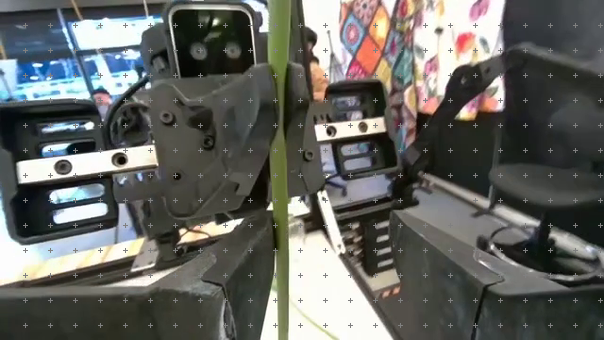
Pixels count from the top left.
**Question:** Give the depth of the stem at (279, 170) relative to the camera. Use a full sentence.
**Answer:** Along the camera's viewing axis, the stem at (279, 170) is 4.1 inches out.

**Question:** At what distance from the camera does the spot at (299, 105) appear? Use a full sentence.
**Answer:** The z-distance from the camera to the spot at (299, 105) is 3.8 inches.

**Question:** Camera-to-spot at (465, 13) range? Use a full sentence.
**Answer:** The distance between the camera and the spot at (465, 13) comes out to 80.1 inches.

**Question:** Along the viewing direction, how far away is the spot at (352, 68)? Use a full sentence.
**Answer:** Along the camera's viewing axis, the spot at (352, 68) is 131.9 inches out.

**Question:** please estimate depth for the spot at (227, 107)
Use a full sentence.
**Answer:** Relative to the camera, the spot at (227, 107) sits at a depth of 4.5 inches.

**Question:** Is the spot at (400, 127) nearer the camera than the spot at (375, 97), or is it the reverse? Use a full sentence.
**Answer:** Of the spot at (400, 127) and the spot at (375, 97), the lower depth value goes to the spot at (375, 97).

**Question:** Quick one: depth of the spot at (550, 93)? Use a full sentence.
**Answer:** The spot at (550, 93) is at a depth of 67.9 inches.

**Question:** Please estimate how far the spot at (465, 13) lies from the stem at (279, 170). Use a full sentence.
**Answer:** As the crow flies, the spot at (465, 13) to the stem at (279, 170) is 96.9 inches.

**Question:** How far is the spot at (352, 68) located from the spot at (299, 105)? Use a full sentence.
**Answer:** The Euclidean distance from the spot at (352, 68) to the spot at (299, 105) measures 137.1 inches.

